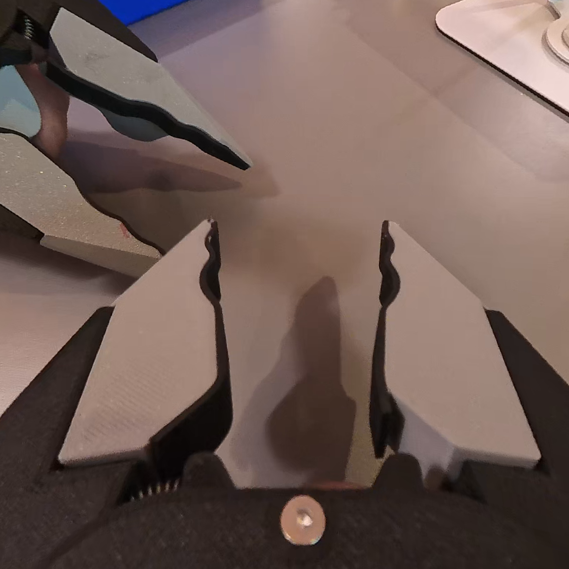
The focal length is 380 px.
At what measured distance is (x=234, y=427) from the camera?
16.3cm

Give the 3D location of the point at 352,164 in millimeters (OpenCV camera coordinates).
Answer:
(44, -76, 229)

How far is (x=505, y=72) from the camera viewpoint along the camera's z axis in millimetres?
266

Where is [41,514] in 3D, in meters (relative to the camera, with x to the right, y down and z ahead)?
(-0.034, 0.032, 0.058)

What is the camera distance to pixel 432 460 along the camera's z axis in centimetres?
6.7

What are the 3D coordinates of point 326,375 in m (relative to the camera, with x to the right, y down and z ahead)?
(0.020, 0.039, 0.171)

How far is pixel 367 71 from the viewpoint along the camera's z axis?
0.274 m

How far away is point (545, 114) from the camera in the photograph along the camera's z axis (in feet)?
0.807

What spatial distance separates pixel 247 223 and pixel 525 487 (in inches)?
6.93

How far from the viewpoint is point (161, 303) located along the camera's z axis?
94mm

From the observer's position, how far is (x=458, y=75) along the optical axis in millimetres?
269

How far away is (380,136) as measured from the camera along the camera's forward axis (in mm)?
241

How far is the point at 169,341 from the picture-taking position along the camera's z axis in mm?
84

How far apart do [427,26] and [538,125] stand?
0.136m
